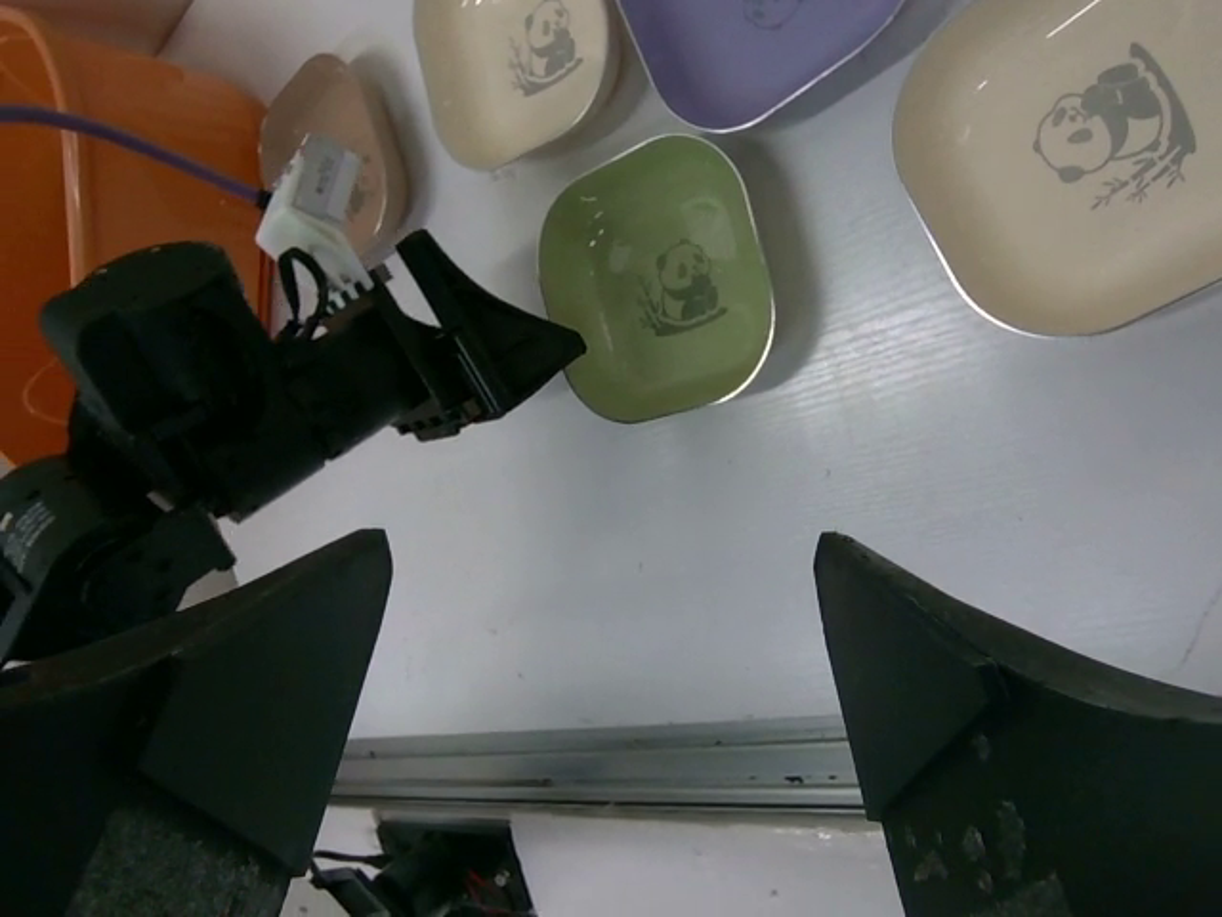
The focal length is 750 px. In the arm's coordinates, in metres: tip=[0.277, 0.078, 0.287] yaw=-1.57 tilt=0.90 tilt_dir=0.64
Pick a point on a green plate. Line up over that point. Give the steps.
Green plate: at (652, 258)
Spot straight below the gripper: (956, 406)
Offset right in the image: about -0.174 m
Offset up in the image: about 0.075 m
Image right, in the arm's axes = (cos(yaw), sin(yaw)) = (cos(-1.57), sin(-1.57)) = (0.001, -1.000)
Image up, in the arm's axes = (-sin(yaw), cos(yaw)) = (1.000, 0.001)
Move = offset right * image right + offset up * image up = -0.174 * (0.001, -1.000) + 0.075 * (1.000, 0.001) = (0.075, 0.174) m
New position = tip + move = (0.277, 0.078) + (0.075, 0.174) = (0.352, 0.252) m
Length of the move = sqrt(0.075^2 + 0.174^2) = 0.189 m
Lined up before the move (within 0.02 m)? 0.189 >= 0.02, so no
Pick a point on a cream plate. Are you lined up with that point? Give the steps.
Cream plate: at (520, 71)
Spot straight below the gripper: (956, 406)
Offset right in the image: about -0.270 m
Offset up in the image: about 0.193 m
Image right, in the arm's axes = (cos(yaw), sin(yaw)) = (cos(-1.57), sin(-1.57)) = (0.001, -1.000)
Image up, in the arm's axes = (-sin(yaw), cos(yaw)) = (1.000, 0.001)
Move = offset right * image right + offset up * image up = -0.270 * (0.001, -1.000) + 0.193 * (1.000, 0.001) = (0.193, 0.270) m
New position = tip + move = (0.277, 0.078) + (0.193, 0.270) = (0.470, 0.348) m
Length of the move = sqrt(0.193^2 + 0.270^2) = 0.332 m
Lined up (within 0.02 m)? 0.332 >= 0.02, so no
